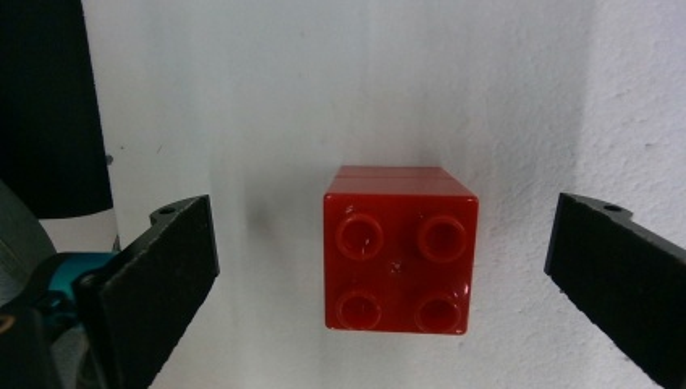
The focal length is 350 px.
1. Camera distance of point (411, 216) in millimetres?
The depth is 68 millimeters.
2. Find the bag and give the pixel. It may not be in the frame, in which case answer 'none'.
none
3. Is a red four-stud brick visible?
yes
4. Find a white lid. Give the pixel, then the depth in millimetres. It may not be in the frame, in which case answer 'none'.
none
